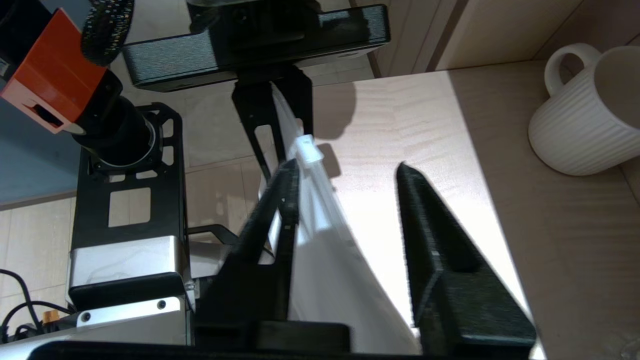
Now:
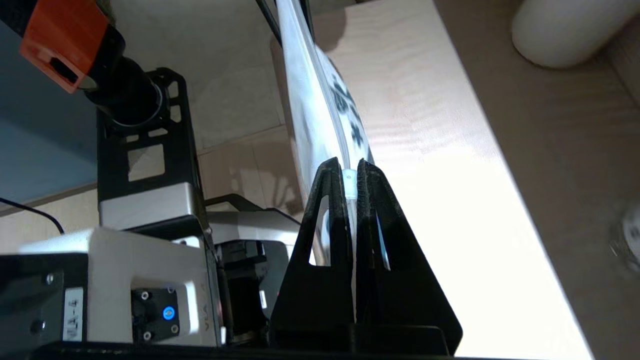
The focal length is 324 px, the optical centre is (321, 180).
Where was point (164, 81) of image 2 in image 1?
[158, 118]
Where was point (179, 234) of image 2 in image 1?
[158, 292]
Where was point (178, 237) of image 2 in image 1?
[156, 296]
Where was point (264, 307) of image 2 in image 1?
hidden
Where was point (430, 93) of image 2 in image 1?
[443, 187]
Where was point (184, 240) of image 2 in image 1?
[163, 299]
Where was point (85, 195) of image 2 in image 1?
[56, 204]
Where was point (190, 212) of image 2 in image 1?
[173, 269]
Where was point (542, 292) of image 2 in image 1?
out of view
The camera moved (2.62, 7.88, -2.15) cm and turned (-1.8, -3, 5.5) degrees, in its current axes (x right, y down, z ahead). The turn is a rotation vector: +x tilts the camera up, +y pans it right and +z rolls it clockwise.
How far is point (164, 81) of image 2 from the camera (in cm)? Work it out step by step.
Match in image 1: (158, 118)
Lens distortion: small
Corrected for the turn = (158, 118) rotated by (1.8, 3, -5.5) degrees = (172, 124)
Parallax in y = 124 - 81 = 43 px
Pixels from centre = 124 - 180 = -56 px
Depth = (focal length · move down - pixels from centre · move ahead) / parallax = (324 · 7.88 - (-56) · (-2.15)) / 43 = (2553.12 - 120.4) / 43 = 2432.72 / 43 = 56.6 cm
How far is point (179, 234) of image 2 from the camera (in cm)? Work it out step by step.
Match in image 1: (158, 292)
Lens distortion: small
Corrected for the turn = (158, 292) rotated by (1.8, 3, -5.5) degrees = (191, 292)
Parallax in y = 292 - 234 = 58 px
Pixels from centre = 292 - 180 = 112 px
Depth = (focal length · move down - pixels from centre · move ahead) / parallax = (324 · 7.88 - 112 · (-2.15)) / 58 = (2553.12 - (-240.8)) / 58 = 2793.92 / 58 = 48.2 cm
